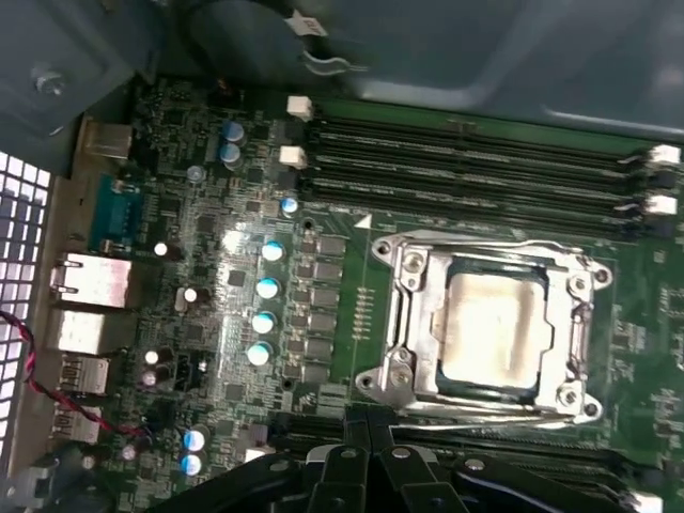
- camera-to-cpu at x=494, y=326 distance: 17 cm
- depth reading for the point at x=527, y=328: 17 cm
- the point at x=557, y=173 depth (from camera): 18 cm
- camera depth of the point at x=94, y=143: 15 cm
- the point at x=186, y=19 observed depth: 14 cm
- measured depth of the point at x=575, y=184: 18 cm
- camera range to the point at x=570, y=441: 18 cm
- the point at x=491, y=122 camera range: 18 cm
